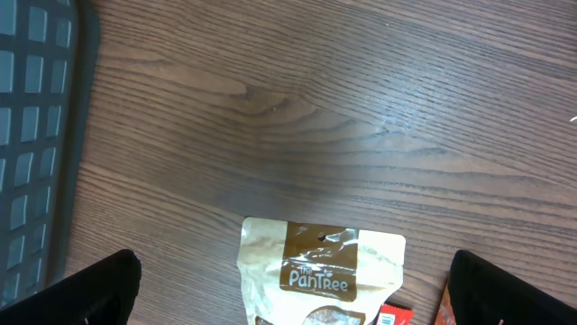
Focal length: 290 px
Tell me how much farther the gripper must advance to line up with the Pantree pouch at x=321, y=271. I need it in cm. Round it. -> About 13 cm, forward only.
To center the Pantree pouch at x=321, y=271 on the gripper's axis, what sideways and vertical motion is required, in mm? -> Go 30 mm right and 137 mm down.
